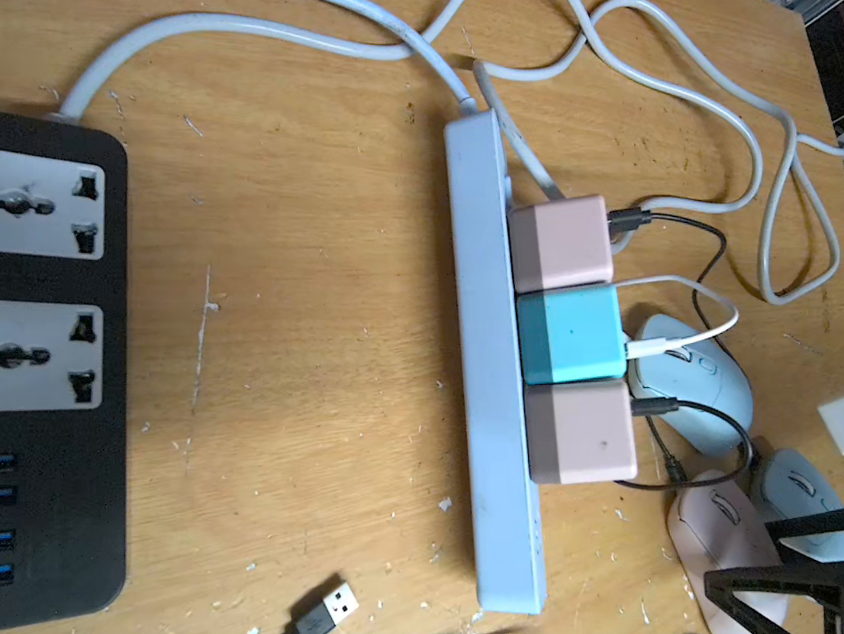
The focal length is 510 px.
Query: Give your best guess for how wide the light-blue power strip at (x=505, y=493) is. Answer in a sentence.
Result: The real-world width of the light-blue power strip at (x=505, y=493) is close to 2.5cm.
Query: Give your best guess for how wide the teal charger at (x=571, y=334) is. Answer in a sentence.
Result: The real-world width of the teal charger at (x=571, y=334) is close to 4.4cm.
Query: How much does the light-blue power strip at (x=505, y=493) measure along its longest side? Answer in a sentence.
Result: The estimate for the length of the light-blue power strip at (x=505, y=493) is 21.9cm.
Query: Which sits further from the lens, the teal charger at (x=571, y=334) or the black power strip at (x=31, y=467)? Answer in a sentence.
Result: Of the black power strip at (x=31, y=467) and the teal charger at (x=571, y=334), the one with the larger depth is the teal charger.
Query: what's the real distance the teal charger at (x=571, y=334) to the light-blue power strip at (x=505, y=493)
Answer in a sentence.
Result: Taking depth into account, the teal charger at (x=571, y=334) and the light-blue power strip at (x=505, y=493) are 7.2cm apart.
